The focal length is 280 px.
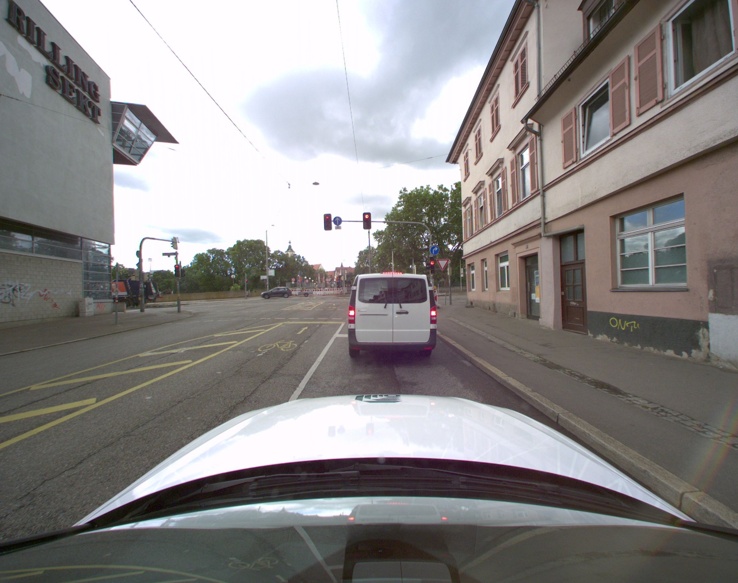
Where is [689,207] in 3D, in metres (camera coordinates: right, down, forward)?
(5.84, -1.51, 5.12)

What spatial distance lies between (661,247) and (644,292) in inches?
38.6

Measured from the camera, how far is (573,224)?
8074 millimetres

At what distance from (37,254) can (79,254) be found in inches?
106

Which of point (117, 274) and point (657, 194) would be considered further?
point (117, 274)

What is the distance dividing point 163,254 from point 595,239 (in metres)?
22.3

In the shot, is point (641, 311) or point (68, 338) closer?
point (641, 311)

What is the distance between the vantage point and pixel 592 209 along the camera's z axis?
7.35 meters

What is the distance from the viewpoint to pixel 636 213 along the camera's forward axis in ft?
20.8

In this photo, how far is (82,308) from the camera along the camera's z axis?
16342mm

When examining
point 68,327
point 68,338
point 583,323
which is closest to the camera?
point 583,323

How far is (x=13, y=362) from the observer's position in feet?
21.4

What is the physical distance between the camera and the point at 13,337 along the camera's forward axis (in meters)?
10.3

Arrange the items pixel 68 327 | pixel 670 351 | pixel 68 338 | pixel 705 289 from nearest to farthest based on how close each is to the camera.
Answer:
1. pixel 705 289
2. pixel 670 351
3. pixel 68 338
4. pixel 68 327

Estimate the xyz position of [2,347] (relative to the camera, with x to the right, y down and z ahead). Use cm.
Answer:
(-1161, 177, 862)

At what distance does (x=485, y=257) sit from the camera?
15371 mm

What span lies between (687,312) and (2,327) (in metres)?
23.8

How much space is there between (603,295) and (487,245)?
312 inches

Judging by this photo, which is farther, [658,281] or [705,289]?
[658,281]

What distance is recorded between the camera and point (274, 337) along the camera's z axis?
28.3ft

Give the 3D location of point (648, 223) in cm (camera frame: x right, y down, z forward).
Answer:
(601, -143, 604)

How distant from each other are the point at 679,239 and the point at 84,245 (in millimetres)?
26825

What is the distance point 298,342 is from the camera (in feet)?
25.9
